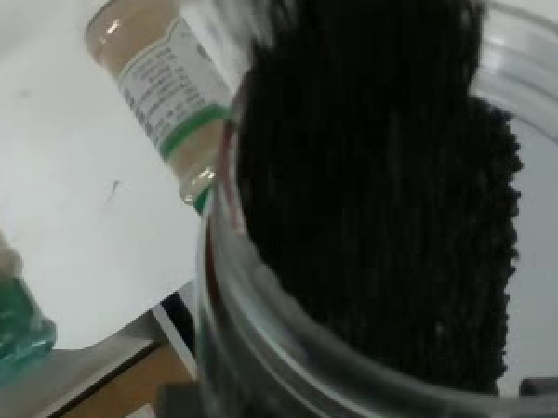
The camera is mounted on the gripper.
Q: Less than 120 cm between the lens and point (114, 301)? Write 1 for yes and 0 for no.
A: 1
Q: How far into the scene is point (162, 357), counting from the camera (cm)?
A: It's 132.8 cm away.
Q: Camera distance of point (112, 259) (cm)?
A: The camera is 65.7 cm from point (112, 259).
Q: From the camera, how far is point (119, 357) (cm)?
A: Point (119, 357) sits about 131.8 cm away.
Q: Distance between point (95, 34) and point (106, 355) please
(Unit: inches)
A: About 36.5 in apart.
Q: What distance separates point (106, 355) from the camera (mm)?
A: Roughly 1293 mm.
